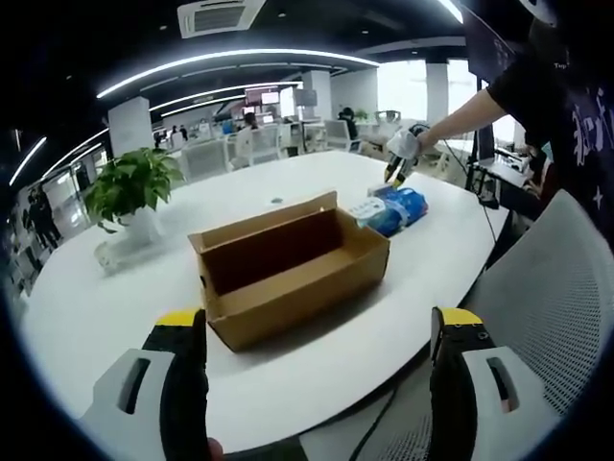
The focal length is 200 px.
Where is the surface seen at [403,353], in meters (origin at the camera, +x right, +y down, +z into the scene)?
(0.127, 0.189, 0.227)

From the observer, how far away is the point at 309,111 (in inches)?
166.38

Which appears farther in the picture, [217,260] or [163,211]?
[163,211]

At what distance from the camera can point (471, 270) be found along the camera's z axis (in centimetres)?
33.9

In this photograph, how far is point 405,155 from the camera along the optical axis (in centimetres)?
47.8

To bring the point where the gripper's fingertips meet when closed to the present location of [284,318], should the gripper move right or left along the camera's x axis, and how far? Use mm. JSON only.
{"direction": "left", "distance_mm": 40}

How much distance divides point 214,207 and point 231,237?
0.915 ft

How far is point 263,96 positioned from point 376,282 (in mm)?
3749

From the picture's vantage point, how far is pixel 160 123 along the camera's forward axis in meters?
4.599

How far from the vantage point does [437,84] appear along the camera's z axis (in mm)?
3472

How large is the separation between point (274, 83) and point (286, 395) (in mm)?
7509

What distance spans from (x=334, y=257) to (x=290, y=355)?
22.6 centimetres

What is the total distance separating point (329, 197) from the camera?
1.514 feet

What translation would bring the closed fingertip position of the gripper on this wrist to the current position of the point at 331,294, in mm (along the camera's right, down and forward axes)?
(26, 55, 162)

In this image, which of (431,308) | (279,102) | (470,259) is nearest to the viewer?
(431,308)

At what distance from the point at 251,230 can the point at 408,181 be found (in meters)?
0.665

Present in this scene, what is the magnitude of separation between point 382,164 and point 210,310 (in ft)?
3.391

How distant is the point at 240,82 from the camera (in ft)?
17.246

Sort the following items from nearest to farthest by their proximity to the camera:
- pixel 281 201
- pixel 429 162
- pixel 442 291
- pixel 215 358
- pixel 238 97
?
pixel 215 358
pixel 442 291
pixel 281 201
pixel 429 162
pixel 238 97

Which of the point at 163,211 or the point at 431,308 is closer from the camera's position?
the point at 431,308

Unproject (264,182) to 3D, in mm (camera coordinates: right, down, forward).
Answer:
(-224, -174, 866)

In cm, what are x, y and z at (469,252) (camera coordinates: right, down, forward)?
(37.8, 7.2, 38.9)

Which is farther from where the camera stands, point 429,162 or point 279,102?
point 429,162

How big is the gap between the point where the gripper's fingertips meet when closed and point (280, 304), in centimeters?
13.6

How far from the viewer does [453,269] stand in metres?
0.353

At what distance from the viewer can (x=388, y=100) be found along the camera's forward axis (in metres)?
4.880

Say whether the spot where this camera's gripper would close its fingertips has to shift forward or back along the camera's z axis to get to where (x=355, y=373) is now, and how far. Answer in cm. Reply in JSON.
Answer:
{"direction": "forward", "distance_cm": 9.0}
